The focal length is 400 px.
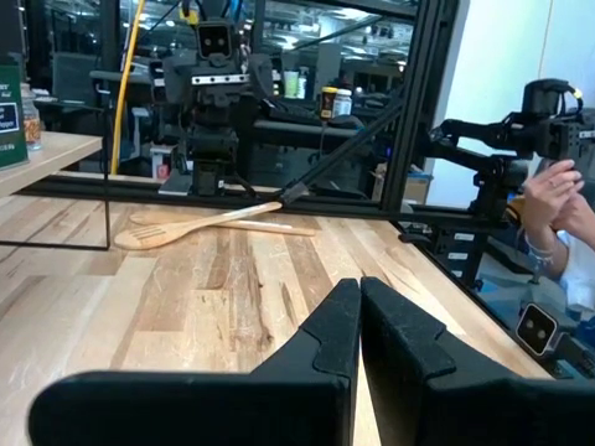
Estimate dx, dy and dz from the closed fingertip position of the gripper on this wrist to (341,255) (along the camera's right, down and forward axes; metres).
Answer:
(0.054, 0.030, 0.508)

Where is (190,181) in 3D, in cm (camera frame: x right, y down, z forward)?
(-21.3, -8.3, 81.1)

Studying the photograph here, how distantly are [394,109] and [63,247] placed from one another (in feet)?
1.984

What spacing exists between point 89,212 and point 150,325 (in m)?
0.348

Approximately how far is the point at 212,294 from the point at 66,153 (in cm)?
21.0

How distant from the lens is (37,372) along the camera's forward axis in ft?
1.072

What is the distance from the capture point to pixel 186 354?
366 mm

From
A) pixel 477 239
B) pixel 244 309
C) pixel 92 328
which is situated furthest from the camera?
pixel 477 239

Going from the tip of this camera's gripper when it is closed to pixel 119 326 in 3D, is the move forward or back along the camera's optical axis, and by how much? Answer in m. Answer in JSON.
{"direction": "forward", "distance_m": 0.286}

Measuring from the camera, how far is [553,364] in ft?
1.234

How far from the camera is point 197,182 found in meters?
0.743

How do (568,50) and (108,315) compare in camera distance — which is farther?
(568,50)

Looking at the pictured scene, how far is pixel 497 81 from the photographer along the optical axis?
2.770 meters

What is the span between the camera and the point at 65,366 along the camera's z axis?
337 millimetres

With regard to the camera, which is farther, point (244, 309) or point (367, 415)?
point (244, 309)

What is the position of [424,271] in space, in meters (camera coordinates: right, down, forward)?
(0.192, 0.074, 0.598)

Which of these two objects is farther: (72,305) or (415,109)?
(415,109)

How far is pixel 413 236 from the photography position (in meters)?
0.722

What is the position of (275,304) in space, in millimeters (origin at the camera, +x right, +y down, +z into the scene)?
(-25, 94, 465)

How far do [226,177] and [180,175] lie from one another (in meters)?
0.120

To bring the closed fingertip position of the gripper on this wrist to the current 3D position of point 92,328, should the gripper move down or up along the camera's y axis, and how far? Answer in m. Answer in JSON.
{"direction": "down", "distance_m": 0.081}

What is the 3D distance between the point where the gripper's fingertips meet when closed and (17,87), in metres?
0.351

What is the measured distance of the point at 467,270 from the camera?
0.843m

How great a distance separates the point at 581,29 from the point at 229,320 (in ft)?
10.536

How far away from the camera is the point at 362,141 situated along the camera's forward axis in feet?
2.523

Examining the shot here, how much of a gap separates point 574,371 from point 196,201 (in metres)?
0.617

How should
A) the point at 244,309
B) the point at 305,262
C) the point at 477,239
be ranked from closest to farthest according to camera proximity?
the point at 244,309
the point at 305,262
the point at 477,239
